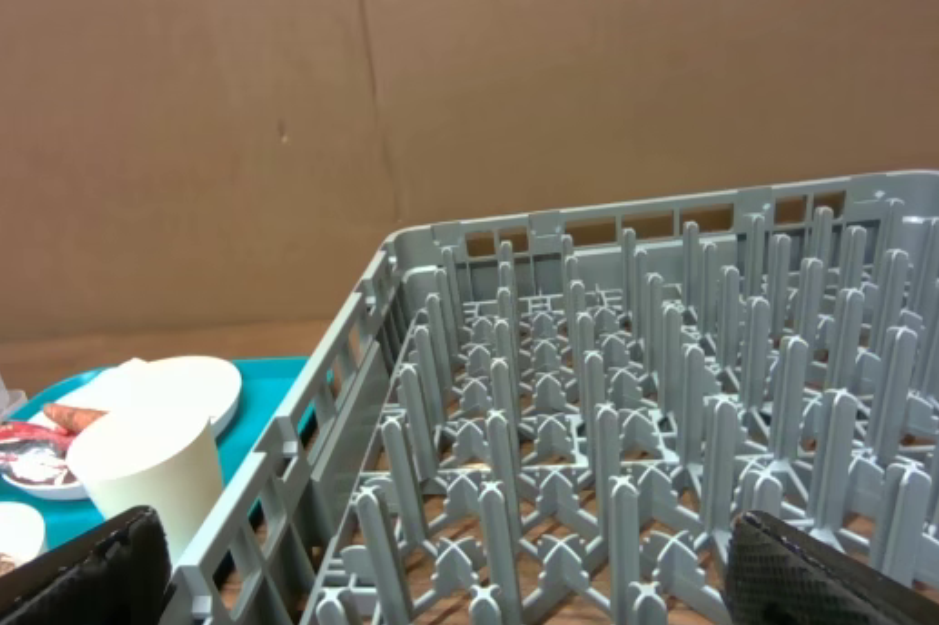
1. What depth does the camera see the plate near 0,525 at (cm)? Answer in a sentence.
The plate near 0,525 has a depth from the camera of 35.1cm.
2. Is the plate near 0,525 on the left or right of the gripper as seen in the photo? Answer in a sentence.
Aligning the TCP with the plate near 0,525 requires a shift to the left.
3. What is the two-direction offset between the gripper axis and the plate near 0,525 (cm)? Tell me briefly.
Go 26.9cm left and 18.5cm down.
